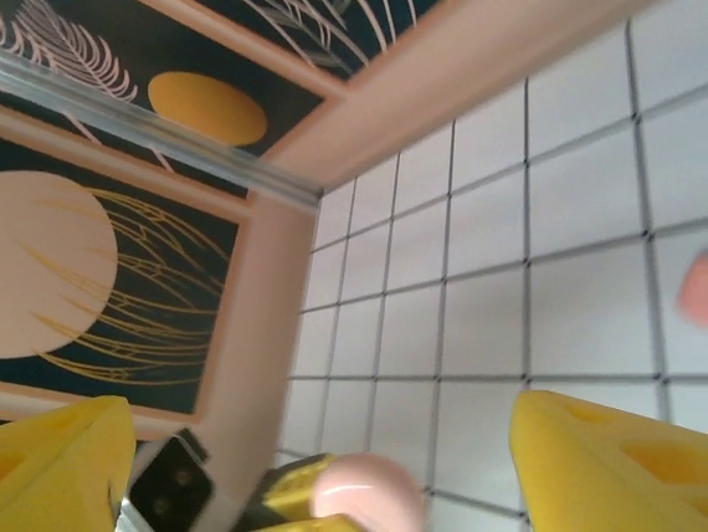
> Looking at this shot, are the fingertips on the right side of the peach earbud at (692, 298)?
No
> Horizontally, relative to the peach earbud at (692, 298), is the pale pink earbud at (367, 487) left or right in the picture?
left
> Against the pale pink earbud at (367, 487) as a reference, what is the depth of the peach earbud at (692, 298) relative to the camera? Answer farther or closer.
farther
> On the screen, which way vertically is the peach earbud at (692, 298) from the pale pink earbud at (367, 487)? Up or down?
up
